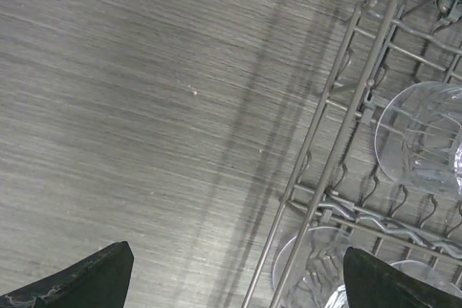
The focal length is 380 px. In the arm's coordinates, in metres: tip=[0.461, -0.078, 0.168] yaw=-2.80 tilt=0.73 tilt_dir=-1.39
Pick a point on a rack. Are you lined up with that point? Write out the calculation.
Rack: pixel (417, 32)
Going straight down, the gripper lands at: (212, 200)
Gap right in the picture ≈ 0.161 m
Gap up in the picture ≈ 0.133 m
Picture right, in the arm's axes = (cos(yaw), sin(yaw)) = (cos(-2.80), sin(-2.80)) = (-0.942, -0.335)
Picture up, in the arm's axes = (-sin(yaw), cos(yaw)) = (0.335, -0.942)
Move = gap right × picture right + gap up × picture up = 0.161 × (-0.942, -0.335) + 0.133 × (0.335, -0.942) = (-0.107, -0.179) m
Target = tip + move = (0.461, -0.078) + (-0.107, -0.179) = (0.354, -0.257) m
Distance to move = √((-0.107)² + (-0.179)²) = 0.209 m
Lined up (within 0.02 m)? 0.209 ≥ 0.02, so no
